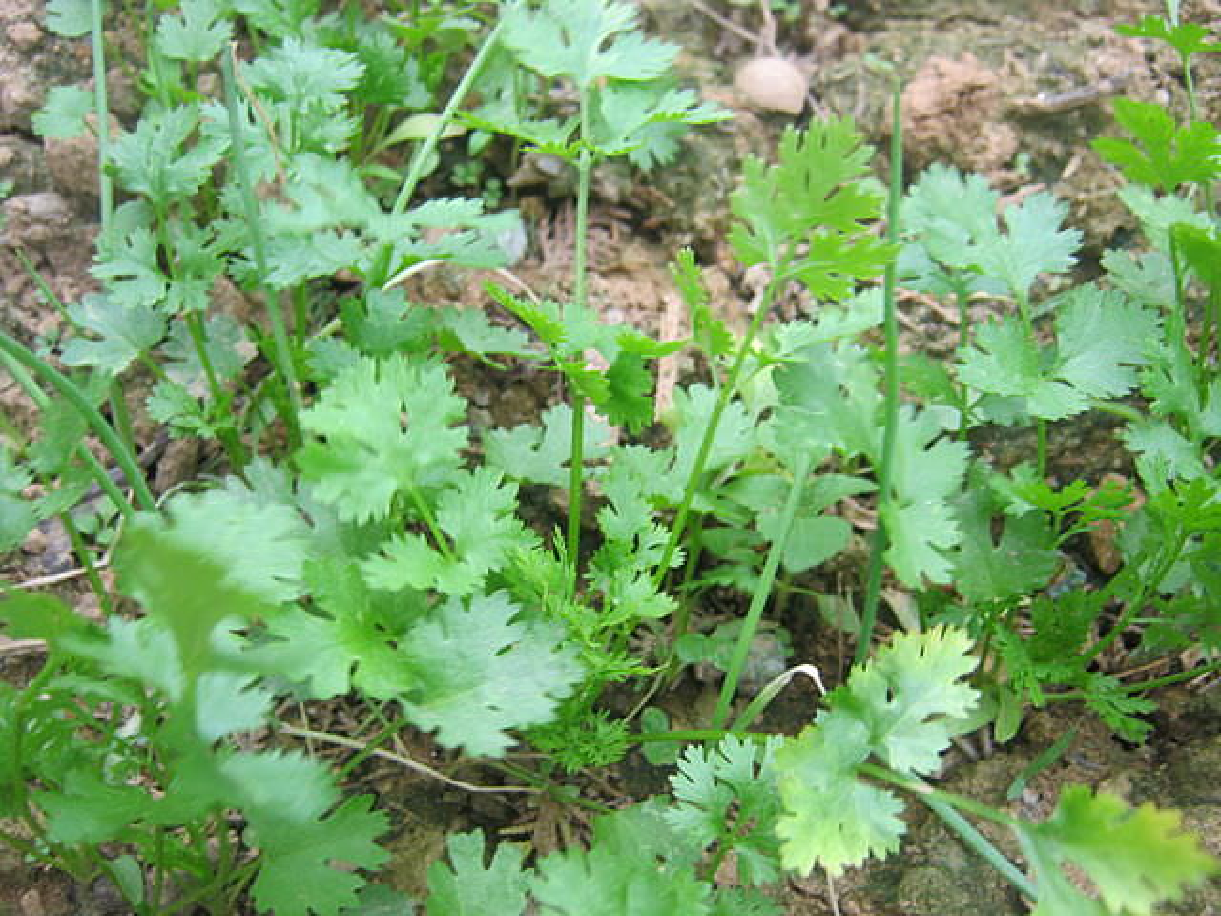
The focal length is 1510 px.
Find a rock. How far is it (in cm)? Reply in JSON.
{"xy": [773, 84], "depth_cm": 46.1}
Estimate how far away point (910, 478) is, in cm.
32.2
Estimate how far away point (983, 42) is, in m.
0.468
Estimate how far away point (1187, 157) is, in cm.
35.6
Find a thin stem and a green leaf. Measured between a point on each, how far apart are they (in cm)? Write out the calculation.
Thin stem: pixel (893, 392), depth: about 31.7 cm
Green leaf: pixel (859, 729), depth: about 30.6 cm
Offset across the image: about 7.0 cm
Depth offset = 31.7 - 30.6 = 1.1 cm
Total distance = sqrt(offset across the image^2 + depth offset^2) = sqrt(7.0^2 + 1.1^2) = 7.1 cm
